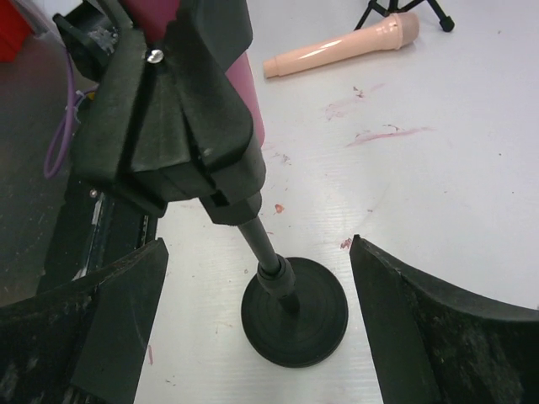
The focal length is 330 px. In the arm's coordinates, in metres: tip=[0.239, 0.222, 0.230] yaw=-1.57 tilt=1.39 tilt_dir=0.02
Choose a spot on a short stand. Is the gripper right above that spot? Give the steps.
Short stand: at (295, 310)
Going straight down, the gripper lands at: (258, 247)
Gap right in the picture ~ 0.002 m
Gap up in the picture ~ 0.013 m, ignoring height (the point only appears below the landing spot because of the viewpoint)
Picture right, in the arm's axes = (cos(yaw), sin(yaw)) = (cos(-1.57), sin(-1.57)) = (0.001, -1.000)
Picture up, in the arm's axes = (-sin(yaw), cos(yaw)) = (1.000, 0.001)
Move = gap right * picture right + gap up * picture up = 0.002 * (0.001, -1.000) + 0.013 * (1.000, 0.001) = (0.013, -0.002) m
Target = tip + move = (0.239, 0.222) + (0.013, -0.002) = (0.252, 0.220) m
Distance to move = sqrt(0.013**2 + (-0.002)**2) = 0.013 m
Lined up (within 0.02 m)? 0.013 < 0.02, so yes
